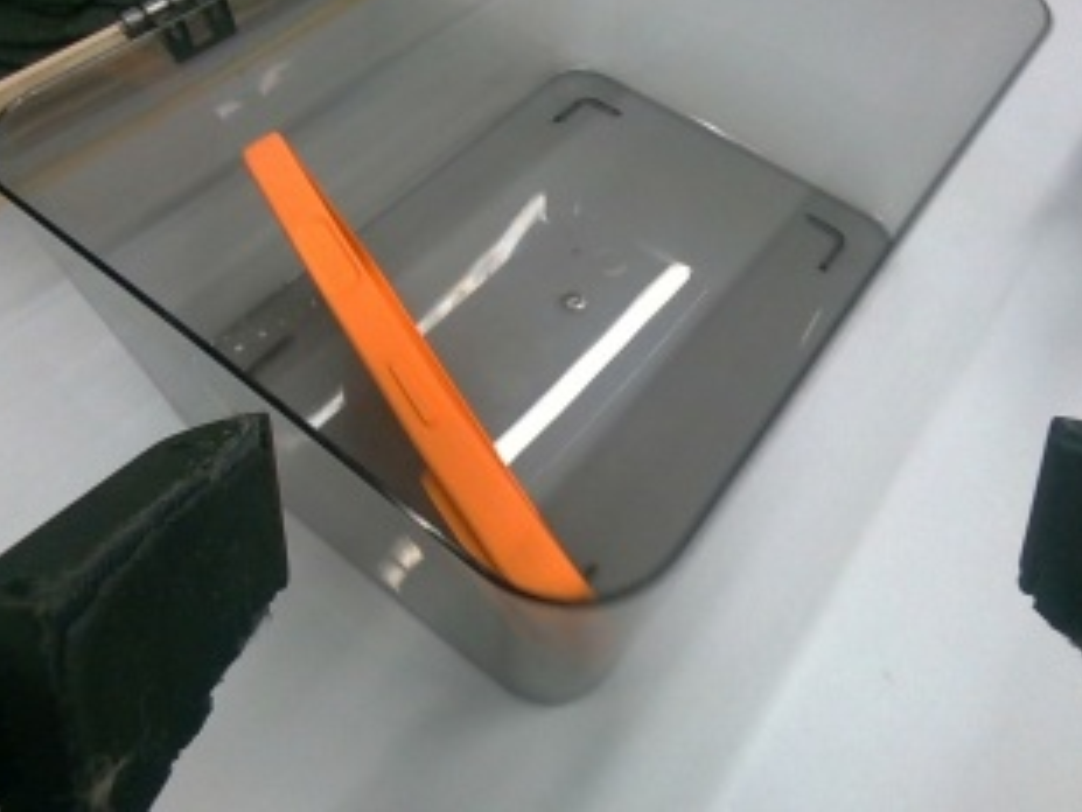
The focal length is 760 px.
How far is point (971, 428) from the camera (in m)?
0.257
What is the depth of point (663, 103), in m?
0.332
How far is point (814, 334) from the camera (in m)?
0.271
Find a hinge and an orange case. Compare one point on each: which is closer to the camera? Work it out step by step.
Hinge: pixel (183, 12), depth ~ 18.6 cm
Orange case: pixel (495, 519), depth ~ 14.7 cm
Depths: 14.7 < 18.6
Closer: orange case
